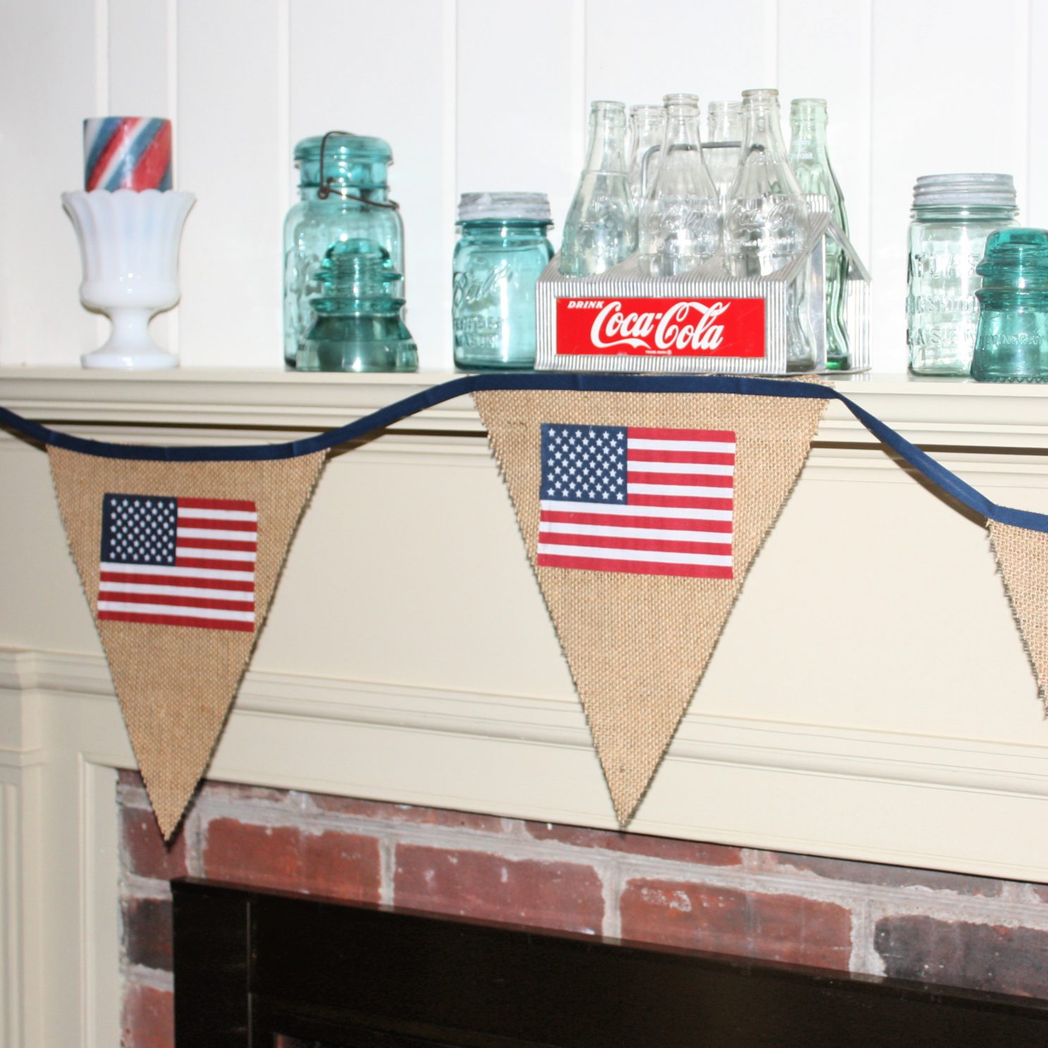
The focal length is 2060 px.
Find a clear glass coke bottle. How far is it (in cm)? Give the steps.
Position in the image: (833, 206)
Edges: (807, 99), (845, 368)
Span in the image = √((845 - 807)² + (368 - 99)²) = 272 px
Actual span ≈ 19.0 cm
Distance = focal length · actual span / span in the image = 2060 · 19.0 / 272 = 143.9 cm
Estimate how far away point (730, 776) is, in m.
1.441
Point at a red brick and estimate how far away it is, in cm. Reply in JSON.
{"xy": [1007, 959], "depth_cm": 144.9}
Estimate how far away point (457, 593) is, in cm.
149.7
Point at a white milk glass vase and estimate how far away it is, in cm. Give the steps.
Position in the image: (129, 269)
Edges: (128, 190), (132, 368)
Span in the image = √((132 - 128)² + (368 - 190)²) = 178 px
Actual span ≈ 13.6 cm
Distance = focal length · actual span / span in the image = 2060 · 13.6 / 178 = 157.4 cm
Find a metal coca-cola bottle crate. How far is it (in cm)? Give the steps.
Position in the image: (704, 317)
Edges: (539, 329), (865, 303)
Span in the image = √((865 - 539)² + (329 - 303)²) = 327 px
Actual span ≈ 21.7 cm
Distance = focal length · actual span / span in the image = 2060 · 21.7 / 327 = 136.7 cm
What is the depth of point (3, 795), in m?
1.664
